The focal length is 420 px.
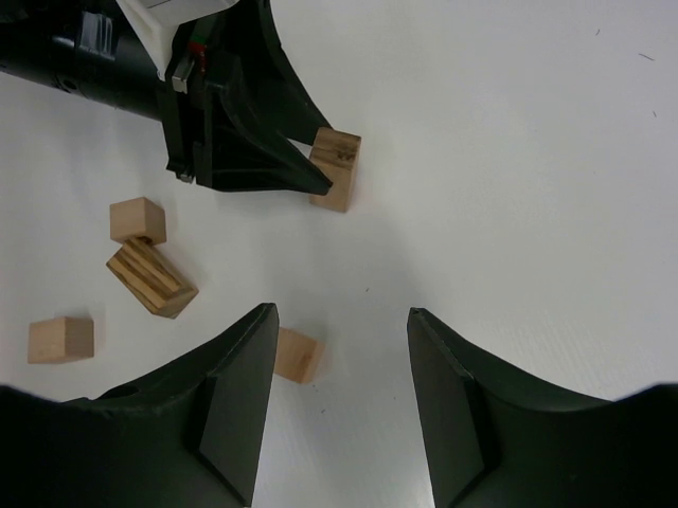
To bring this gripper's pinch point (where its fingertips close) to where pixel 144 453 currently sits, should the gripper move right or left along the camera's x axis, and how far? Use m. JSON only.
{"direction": "left", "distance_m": 0.024}

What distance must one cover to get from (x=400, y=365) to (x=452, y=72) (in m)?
0.24

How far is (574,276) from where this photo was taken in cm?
29.1

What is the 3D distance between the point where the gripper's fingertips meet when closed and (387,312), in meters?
0.16

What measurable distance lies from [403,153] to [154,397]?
293mm

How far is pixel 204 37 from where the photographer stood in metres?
0.19

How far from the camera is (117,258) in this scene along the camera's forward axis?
309mm

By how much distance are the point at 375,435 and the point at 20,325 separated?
29.9cm

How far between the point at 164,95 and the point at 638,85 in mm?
343

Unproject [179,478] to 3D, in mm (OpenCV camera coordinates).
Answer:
(-27, 36, 67)

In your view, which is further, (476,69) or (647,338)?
(476,69)

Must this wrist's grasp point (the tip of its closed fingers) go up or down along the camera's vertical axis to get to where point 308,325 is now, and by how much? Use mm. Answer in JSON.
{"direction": "down", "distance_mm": 27}

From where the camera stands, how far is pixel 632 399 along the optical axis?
0.04m

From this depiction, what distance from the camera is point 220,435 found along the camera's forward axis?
8.7 cm

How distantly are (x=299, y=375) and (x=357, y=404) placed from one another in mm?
49

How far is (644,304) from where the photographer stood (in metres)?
0.28

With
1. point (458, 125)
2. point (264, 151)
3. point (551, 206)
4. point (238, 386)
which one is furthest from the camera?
point (458, 125)

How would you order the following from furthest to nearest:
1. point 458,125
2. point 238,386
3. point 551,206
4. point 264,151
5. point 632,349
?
point 458,125, point 551,206, point 632,349, point 264,151, point 238,386

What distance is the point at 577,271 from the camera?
291 mm

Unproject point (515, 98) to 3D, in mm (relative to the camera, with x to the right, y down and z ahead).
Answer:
(135, -129, 332)

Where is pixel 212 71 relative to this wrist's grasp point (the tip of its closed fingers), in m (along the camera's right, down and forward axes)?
(-0.058, -0.106, 0.038)

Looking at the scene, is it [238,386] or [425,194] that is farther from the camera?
[425,194]

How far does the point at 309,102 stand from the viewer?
10.63 inches

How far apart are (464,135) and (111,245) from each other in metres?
0.30

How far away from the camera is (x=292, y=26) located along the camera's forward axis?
1.246 feet

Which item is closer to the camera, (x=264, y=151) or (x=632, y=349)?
(x=264, y=151)

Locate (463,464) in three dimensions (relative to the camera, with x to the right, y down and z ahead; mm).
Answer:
(23, 40, 82)
